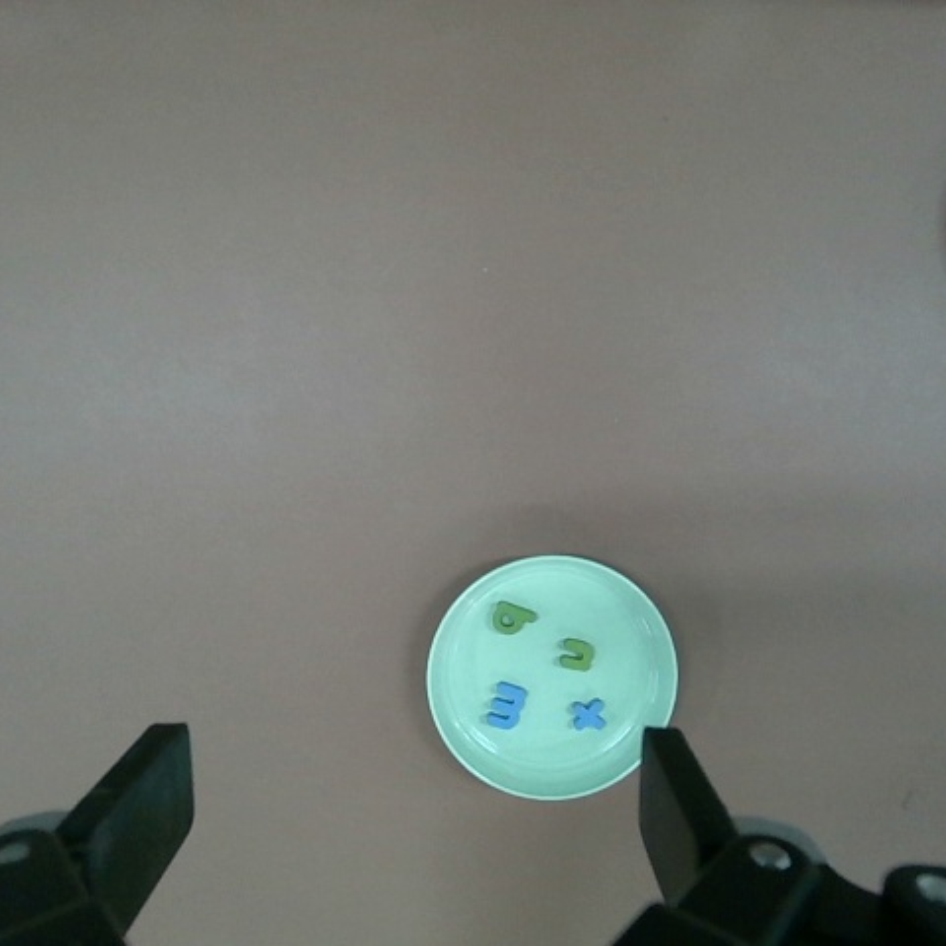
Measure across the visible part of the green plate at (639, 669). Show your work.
True size ≈ 20.0 cm
Edges: (477, 776), (622, 576)
Apparent size = √((622 − 477)² + (776 − 576)²) = 247 px
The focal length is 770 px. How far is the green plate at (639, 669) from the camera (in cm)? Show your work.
Distance = focal length × true size ÷ apparent size = 770 × 20.0 ÷ 247 = 62.3 cm
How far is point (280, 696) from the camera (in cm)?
63.2
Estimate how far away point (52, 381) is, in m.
0.613
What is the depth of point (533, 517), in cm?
62.7
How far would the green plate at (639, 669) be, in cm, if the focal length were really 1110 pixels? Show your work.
Distance = focal length × true size ÷ apparent size = 1110 × 20.0 ÷ 247 = 89.9 cm
